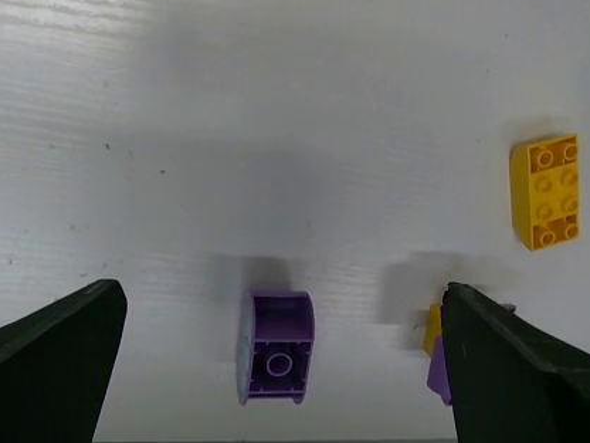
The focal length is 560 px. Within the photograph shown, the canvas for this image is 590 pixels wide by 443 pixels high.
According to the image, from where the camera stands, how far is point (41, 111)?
25.8cm

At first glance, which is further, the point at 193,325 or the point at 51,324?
the point at 193,325

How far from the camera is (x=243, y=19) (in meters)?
0.265

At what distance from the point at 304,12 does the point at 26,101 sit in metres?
0.137

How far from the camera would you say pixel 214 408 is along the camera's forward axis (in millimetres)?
328

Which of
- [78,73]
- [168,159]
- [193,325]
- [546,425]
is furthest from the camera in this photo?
[193,325]

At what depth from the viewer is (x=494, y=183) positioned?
32.4 centimetres

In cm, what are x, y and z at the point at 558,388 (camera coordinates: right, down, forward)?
(3.7, 2.3, 7.7)

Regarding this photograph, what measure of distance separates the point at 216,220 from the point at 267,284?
0.155ft

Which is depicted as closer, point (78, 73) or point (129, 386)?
point (78, 73)

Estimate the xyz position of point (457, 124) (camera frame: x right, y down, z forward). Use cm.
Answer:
(8.9, -5.3, 30.7)

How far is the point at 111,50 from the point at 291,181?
0.353 ft

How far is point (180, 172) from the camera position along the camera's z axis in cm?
28.1

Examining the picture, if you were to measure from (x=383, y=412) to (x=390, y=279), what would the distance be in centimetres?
9.5

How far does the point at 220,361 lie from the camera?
0.319m

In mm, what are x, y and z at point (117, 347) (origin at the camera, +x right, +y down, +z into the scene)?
(-47, 33, 146)

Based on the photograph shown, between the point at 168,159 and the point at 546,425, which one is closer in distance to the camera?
the point at 546,425

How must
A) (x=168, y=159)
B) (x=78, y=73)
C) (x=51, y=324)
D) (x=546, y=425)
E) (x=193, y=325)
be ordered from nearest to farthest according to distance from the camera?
(x=546, y=425) → (x=51, y=324) → (x=78, y=73) → (x=168, y=159) → (x=193, y=325)

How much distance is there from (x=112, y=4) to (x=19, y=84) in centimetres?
5.6

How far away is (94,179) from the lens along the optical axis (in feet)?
0.893

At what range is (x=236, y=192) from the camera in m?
0.290

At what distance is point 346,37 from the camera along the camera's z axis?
0.279 metres

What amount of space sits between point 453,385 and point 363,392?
0.230 metres
